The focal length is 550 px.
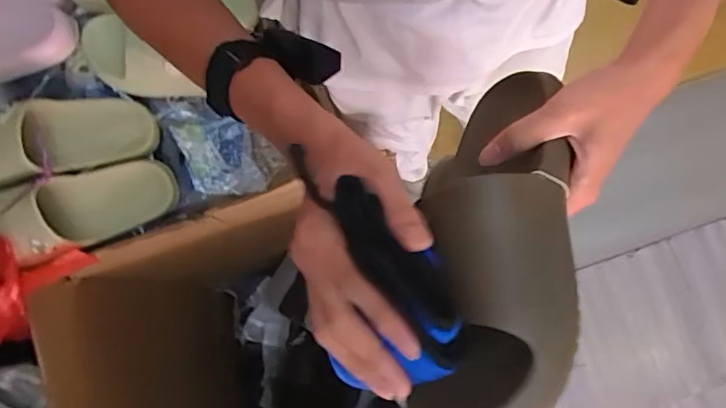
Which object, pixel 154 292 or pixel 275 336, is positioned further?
pixel 275 336

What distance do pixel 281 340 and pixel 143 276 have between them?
0.359 metres

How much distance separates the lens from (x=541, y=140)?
1.128 feet

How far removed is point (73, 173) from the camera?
0.719 metres

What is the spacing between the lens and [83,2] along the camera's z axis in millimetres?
788

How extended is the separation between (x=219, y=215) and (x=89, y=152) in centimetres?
18.0

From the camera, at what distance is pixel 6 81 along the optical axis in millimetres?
767

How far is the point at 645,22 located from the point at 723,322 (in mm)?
1459

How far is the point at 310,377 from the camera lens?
116.1 centimetres

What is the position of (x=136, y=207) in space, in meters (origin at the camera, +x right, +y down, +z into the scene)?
(-0.287, 0.004, 0.743)

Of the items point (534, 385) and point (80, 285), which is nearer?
point (534, 385)

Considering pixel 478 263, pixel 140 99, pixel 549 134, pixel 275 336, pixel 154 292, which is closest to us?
pixel 478 263

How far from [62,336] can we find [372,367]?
1.972ft

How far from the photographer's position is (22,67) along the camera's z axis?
0.765 m

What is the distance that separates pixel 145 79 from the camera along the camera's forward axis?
2.388ft

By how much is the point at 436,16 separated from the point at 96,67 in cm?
45.6

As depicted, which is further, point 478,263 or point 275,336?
point 275,336

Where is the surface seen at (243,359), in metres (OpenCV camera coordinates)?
(-0.282, 0.379, 1.383)

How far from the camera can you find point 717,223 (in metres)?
1.516

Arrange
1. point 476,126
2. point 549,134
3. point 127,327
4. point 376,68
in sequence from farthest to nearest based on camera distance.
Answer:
point 127,327
point 376,68
point 476,126
point 549,134

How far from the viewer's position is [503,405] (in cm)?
26.4

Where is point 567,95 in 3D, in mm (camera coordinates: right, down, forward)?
(132, -69, 335)

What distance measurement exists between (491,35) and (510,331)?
0.364 metres
